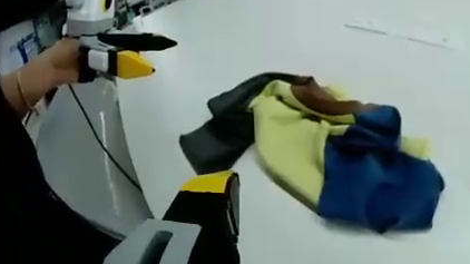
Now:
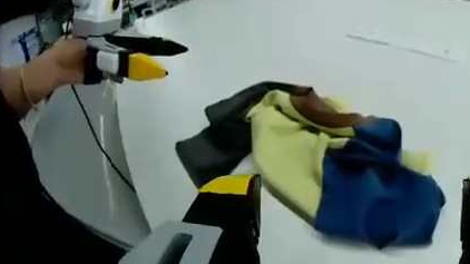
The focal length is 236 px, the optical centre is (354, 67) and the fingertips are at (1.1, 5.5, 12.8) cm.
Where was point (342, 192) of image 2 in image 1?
[343, 178]
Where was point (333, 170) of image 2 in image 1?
[335, 158]
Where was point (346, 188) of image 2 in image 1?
[348, 174]
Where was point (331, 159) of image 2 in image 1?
[333, 147]
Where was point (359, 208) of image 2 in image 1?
[360, 194]
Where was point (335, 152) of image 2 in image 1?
[336, 139]
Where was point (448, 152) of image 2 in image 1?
[446, 139]
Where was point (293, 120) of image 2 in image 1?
[294, 109]
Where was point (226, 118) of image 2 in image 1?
[228, 110]
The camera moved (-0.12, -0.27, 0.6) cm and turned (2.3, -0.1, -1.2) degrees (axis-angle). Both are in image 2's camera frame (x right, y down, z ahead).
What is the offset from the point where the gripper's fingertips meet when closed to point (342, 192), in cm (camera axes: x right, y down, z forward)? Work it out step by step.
Same point in image 1: (343, 178)
Lens distortion: too large to triangulate
Depth by eye ≈ 20.1 cm
Right of the camera ≈ -1.1 cm
Down from the camera ≈ 11.8 cm
Offset = (right, down, depth) - fingertips = (-1.1, 11.8, 20.1) - (1.1, 5.5, 12.8) = (-2.2, 6.3, 7.3) cm
Between the fingers? no
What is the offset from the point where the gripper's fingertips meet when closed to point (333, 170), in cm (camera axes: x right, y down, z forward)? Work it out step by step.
Same point in image 1: (335, 158)
Lens distortion: small
Corrected for the turn = (335, 158) rotated by (-2.3, 0.1, 1.2) degrees = (333, 169)
Parallax in y = 169 - 170 = -1 px, too small to triangulate
Depth by eye ≈ 21.8 cm
Right of the camera ≈ -2.1 cm
Down from the camera ≈ 10.3 cm
Offset = (right, down, depth) - fingertips = (-2.1, 10.3, 21.8) - (1.1, 5.5, 12.8) = (-3.2, 4.8, 9.0) cm
Between the fingers? no
